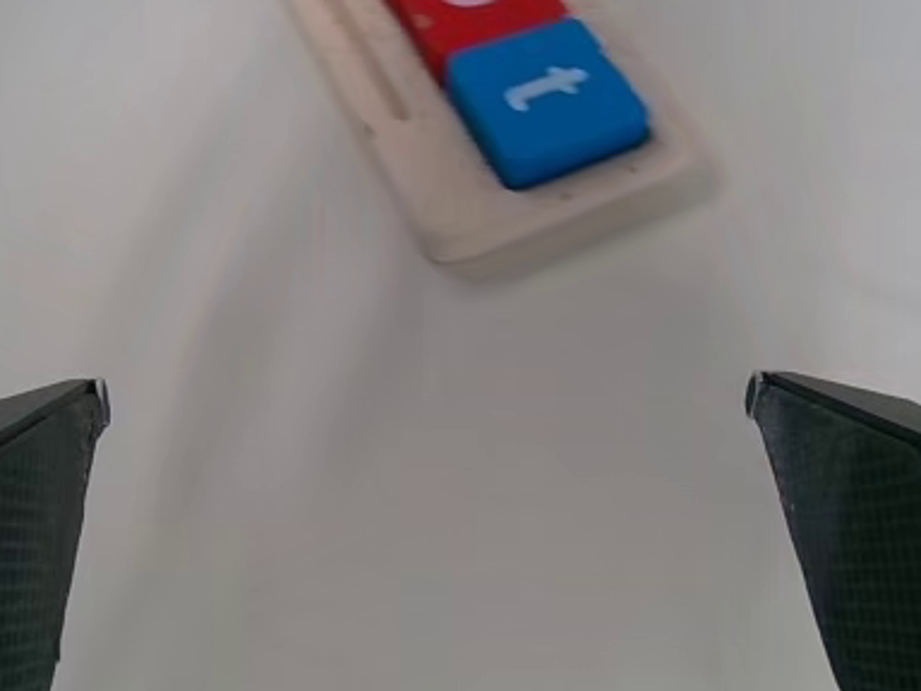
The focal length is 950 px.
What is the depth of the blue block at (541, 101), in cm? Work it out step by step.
Physical span ≈ 3.3 cm
Edge pixels: (470, 129), (618, 72)
Apparent span = sqrt((618 - 470)^2 + (129 - 72)^2) = 159 px
Distance from the camera = focal length * physical span / apparent span = 950 * 3.3 / 159 = 19.7 cm
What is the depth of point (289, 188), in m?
0.21
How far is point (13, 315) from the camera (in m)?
0.20
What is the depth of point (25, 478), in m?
0.08
